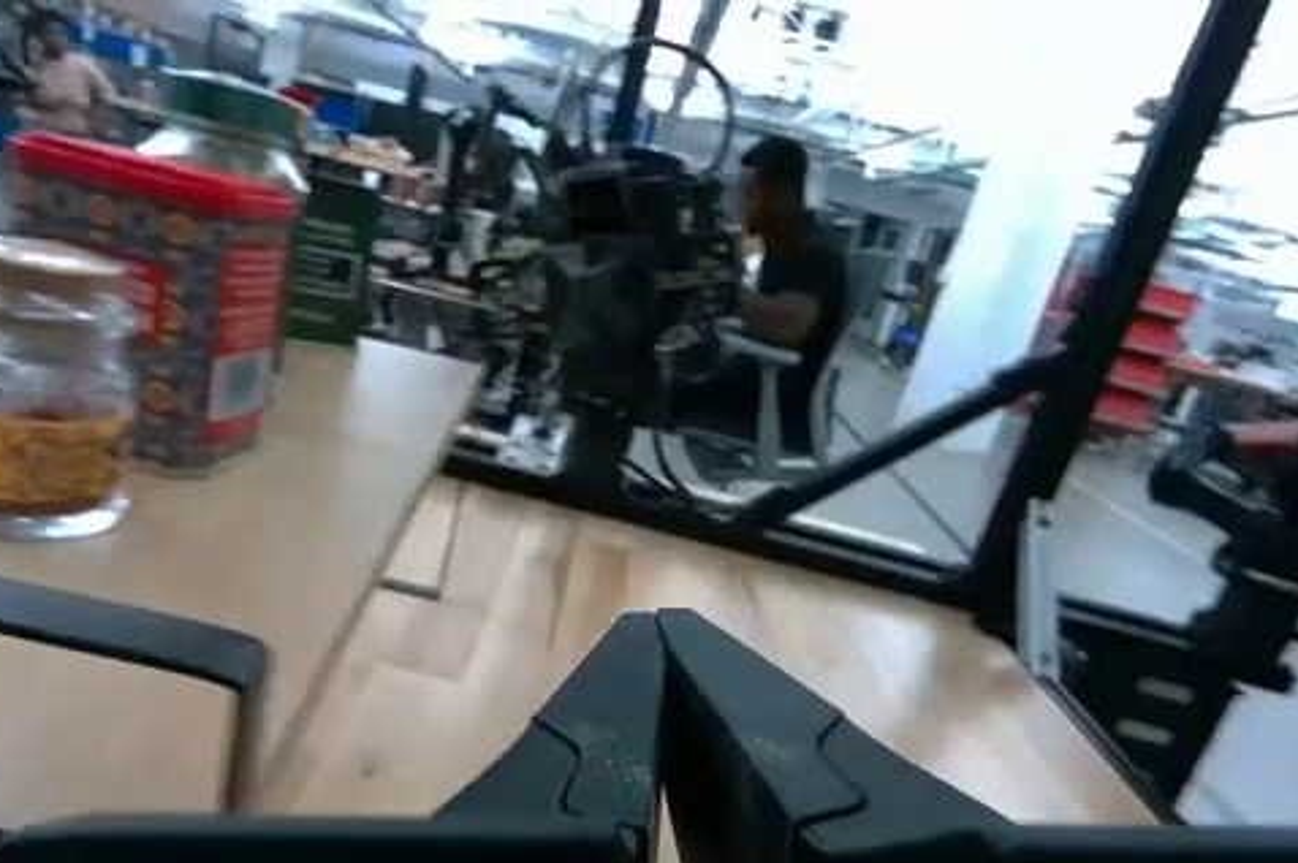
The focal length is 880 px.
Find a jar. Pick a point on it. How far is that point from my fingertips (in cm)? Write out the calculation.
Where the fingertips would meet: at (654, 650), depth ≈ 11.0 cm
Jar: at (28, 378), depth ≈ 19.0 cm
Ahead = object depth - fingertip depth = 19.0 - 11.0 = 8.0 cm
Right of the fingertips ≈ -12.9 cm
Down from the fingertips ≈ -4.5 cm
Distance = √(ahead² + right² + down²) = √(8.0² + (-12.9)² + (-4.5)²) = 15.8 cm
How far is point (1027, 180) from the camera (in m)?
4.241
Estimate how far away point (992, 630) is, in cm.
73.8
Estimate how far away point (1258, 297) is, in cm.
387.2
